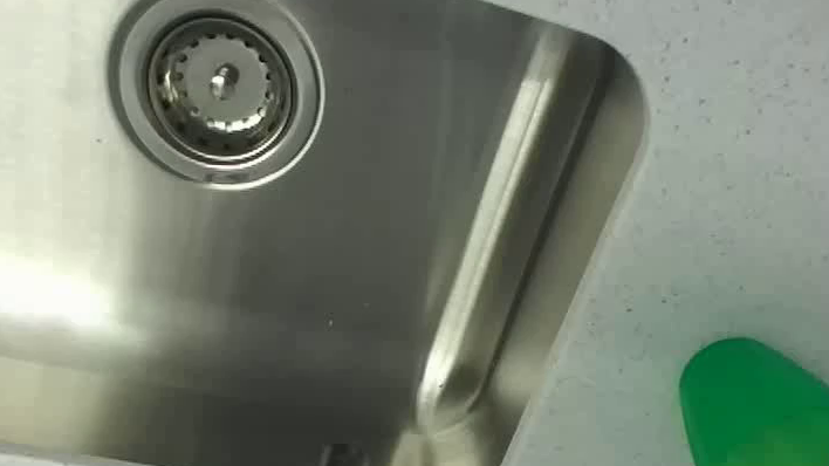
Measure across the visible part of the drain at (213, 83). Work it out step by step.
True size ≈ 11.9 cm
Edges: (120, 36), (312, 133)
Size in pixels = √((312 - 120)² + (133 - 36)²) = 215 px
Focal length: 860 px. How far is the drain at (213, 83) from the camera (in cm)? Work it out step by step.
Depth = focal length · true size / size in pixels = 860 · 11.9 / 215 = 47.6 cm
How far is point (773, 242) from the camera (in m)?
0.407
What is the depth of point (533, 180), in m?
0.508
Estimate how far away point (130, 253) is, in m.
0.545
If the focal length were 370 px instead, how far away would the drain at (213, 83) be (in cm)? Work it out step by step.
Depth = focal length · true size / size in pixels = 370 · 11.9 / 215 = 20.5 cm
